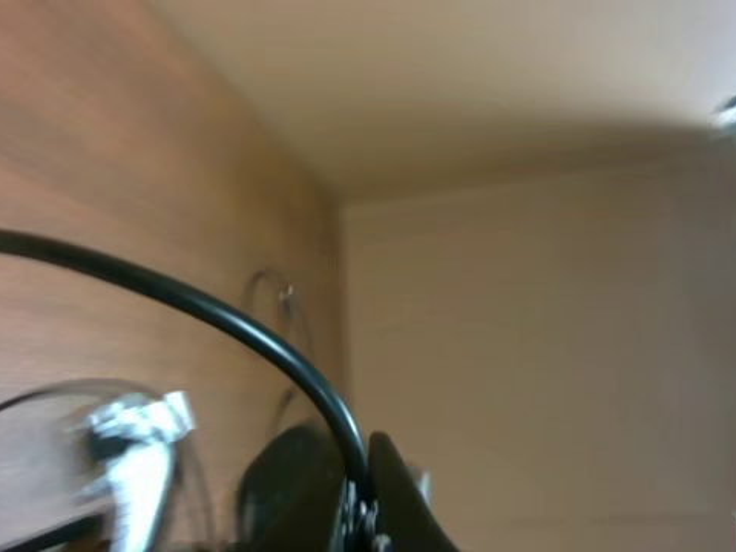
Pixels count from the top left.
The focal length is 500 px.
**Question:** Are the camera and the point at column 128, row 413 separated by more than 53 cm?
**Answer:** No.

**Question:** When you look at this picture and think about how far things are from the camera, which would you say is nearer, the point at column 75, row 80 or the point at column 578, row 436?
**Answer:** The point at column 75, row 80.

**Question:** If you measured straight from the point at column 313, row 59 to the point at column 128, row 413 with a ruler, what would you get in cm?
**Answer:** 53.2 cm.

